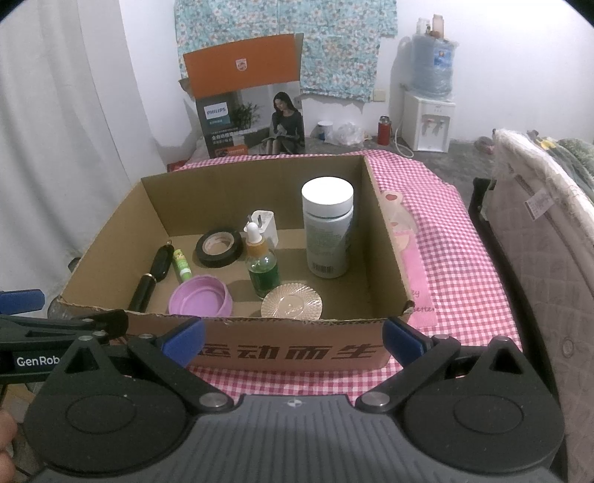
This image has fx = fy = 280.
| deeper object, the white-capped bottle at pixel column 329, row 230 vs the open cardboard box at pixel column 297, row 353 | the white-capped bottle |
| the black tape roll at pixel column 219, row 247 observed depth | 15 in |
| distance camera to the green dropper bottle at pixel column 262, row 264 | 11 in |
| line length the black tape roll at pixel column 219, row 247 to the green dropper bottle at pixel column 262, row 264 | 5 in |
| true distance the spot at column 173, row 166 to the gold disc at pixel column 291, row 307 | 55 in |
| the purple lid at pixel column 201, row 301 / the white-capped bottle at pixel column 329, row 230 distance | 7 in |
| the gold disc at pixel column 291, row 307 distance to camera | 10 in |
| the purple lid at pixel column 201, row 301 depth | 13 in |
